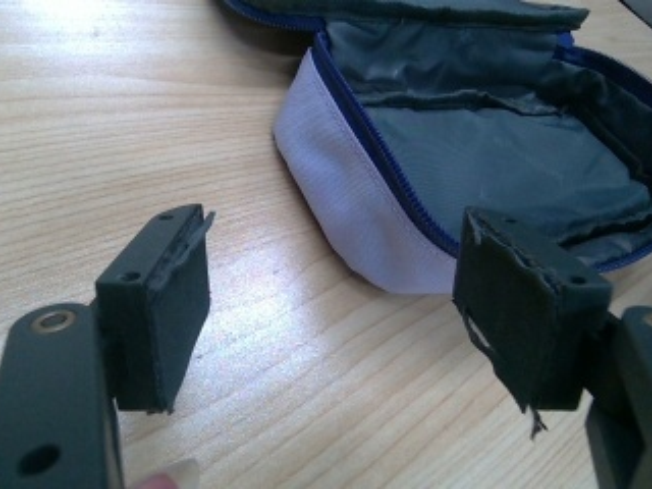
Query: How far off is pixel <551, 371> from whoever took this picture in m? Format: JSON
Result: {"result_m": 0.08}
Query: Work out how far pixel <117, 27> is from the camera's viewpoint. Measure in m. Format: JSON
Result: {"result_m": 0.19}
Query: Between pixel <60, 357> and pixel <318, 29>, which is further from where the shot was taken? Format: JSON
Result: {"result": "pixel <318, 29>"}
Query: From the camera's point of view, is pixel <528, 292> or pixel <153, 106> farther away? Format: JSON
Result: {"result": "pixel <153, 106>"}
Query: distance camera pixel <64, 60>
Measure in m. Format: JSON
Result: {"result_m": 0.17}
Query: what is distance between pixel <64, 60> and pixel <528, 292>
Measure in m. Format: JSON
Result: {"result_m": 0.19}
